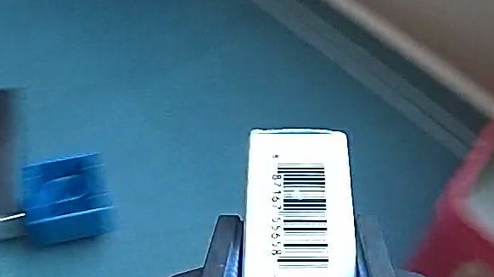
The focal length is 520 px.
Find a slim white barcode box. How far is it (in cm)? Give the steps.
Location: (297, 252)
Edges: (244, 269), (356, 269)
Size in the image = 356 − 244 = 112 px
Actual size ≈ 2.3 cm
Depth = focal length × actual size / size in the image = 520 × 2.3 / 112 = 10.7 cm
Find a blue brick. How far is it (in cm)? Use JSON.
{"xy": [67, 197], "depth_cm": 20.4}
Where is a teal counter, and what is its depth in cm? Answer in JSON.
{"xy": [63, 39], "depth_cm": 30.0}
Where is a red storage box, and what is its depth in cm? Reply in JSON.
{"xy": [479, 259], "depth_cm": 18.1}
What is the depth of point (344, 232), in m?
0.108
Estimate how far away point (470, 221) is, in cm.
18.0
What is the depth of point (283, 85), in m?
0.305
